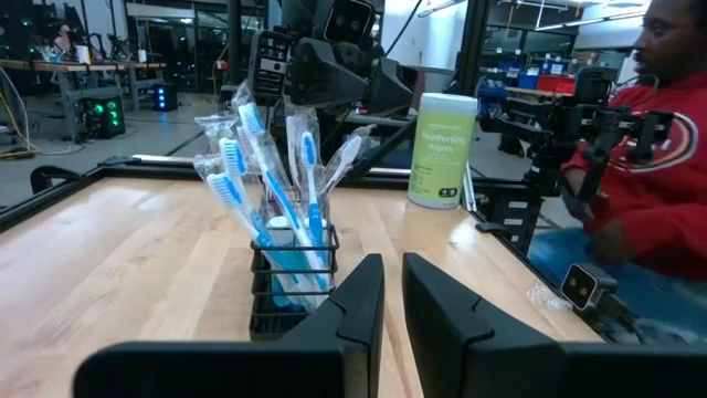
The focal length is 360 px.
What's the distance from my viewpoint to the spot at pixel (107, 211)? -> 55.7 centimeters
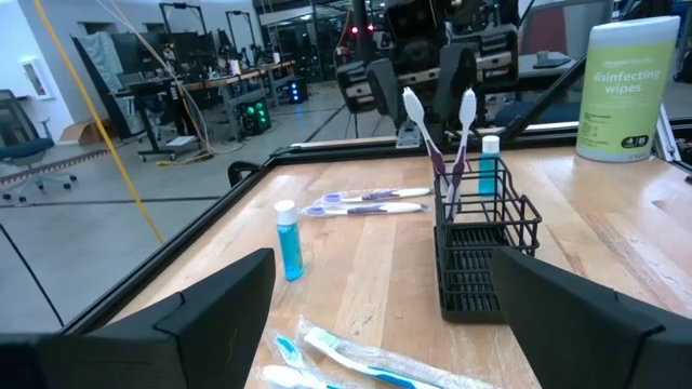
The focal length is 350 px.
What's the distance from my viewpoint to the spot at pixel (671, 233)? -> 38.8 centimeters
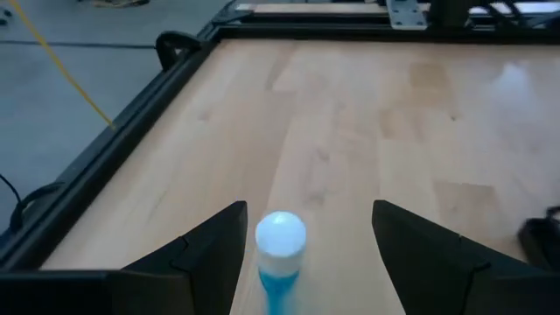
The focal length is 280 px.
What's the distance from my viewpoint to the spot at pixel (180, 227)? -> 22.6 centimeters
